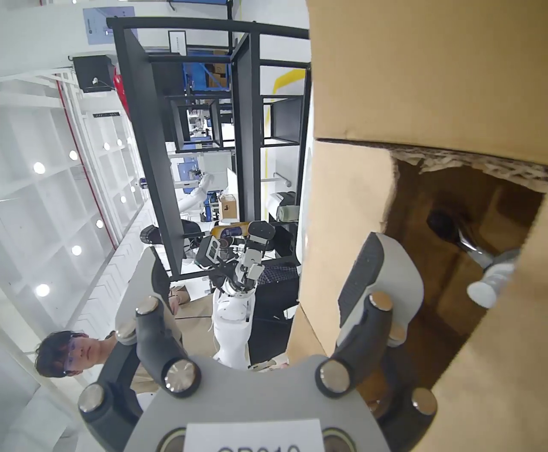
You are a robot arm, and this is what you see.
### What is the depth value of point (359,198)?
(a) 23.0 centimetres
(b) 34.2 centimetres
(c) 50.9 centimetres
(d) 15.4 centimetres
(d)

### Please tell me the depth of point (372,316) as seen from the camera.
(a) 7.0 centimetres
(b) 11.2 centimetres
(a)

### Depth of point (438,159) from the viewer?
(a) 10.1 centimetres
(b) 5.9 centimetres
(a)

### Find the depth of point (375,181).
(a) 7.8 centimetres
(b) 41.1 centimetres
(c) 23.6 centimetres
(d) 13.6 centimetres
(d)

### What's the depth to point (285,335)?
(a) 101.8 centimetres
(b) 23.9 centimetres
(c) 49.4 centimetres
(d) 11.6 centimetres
(a)

